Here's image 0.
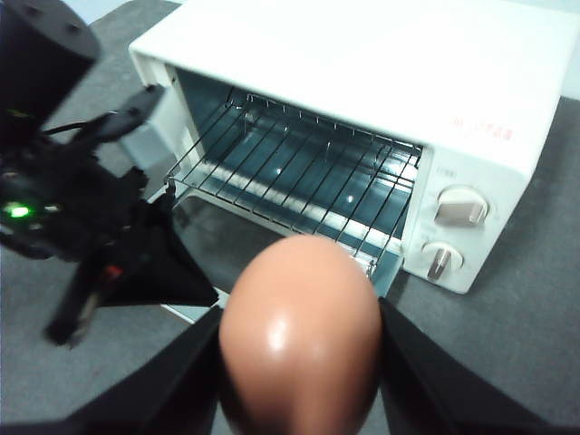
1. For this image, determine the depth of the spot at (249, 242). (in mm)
Around 491 millimeters
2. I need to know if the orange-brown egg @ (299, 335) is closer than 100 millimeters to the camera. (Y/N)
Y
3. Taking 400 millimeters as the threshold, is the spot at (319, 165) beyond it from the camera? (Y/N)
Y
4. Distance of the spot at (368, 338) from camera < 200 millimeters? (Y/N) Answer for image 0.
Y
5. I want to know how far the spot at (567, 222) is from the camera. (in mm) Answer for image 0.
Around 485 millimeters
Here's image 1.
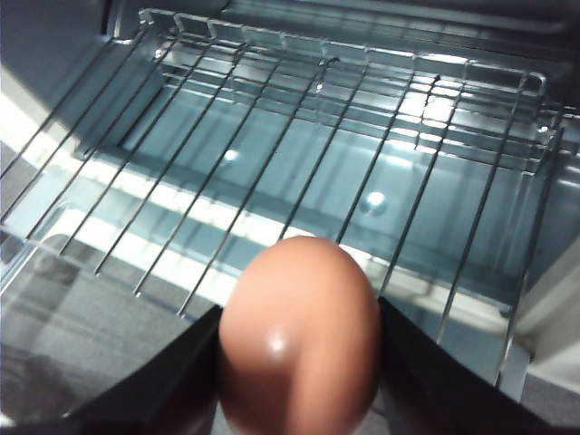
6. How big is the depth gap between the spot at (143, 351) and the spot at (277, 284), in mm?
Around 144 millimeters
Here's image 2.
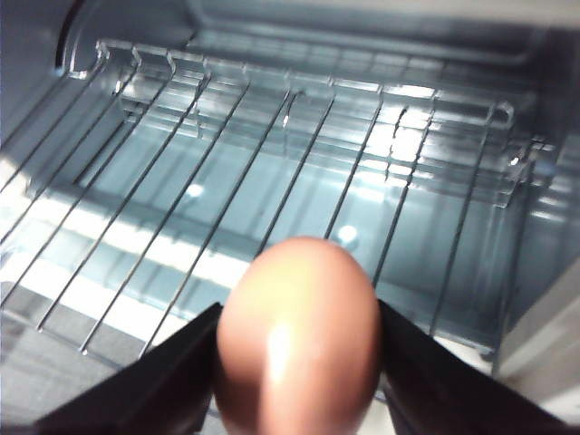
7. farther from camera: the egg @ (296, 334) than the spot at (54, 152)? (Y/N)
N
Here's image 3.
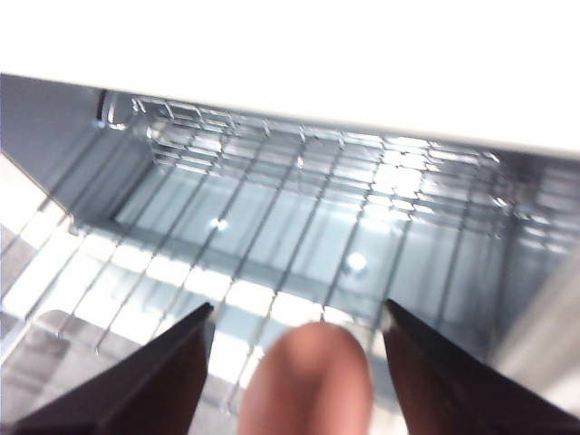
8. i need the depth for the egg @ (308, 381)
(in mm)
Around 120 millimeters
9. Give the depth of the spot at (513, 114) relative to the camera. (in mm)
Around 63 millimeters
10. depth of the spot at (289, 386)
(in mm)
Around 119 millimeters
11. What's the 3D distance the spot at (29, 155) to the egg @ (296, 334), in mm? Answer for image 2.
Around 225 millimeters
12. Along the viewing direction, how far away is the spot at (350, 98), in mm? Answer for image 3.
Around 71 millimeters
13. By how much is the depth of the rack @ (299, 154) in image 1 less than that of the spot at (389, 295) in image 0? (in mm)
175 millimeters
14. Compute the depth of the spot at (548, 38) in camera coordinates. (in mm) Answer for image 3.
Around 63 millimeters
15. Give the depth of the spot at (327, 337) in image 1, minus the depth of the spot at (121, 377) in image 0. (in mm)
-314 millimeters
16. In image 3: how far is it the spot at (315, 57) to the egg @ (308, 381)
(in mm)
Around 90 millimeters
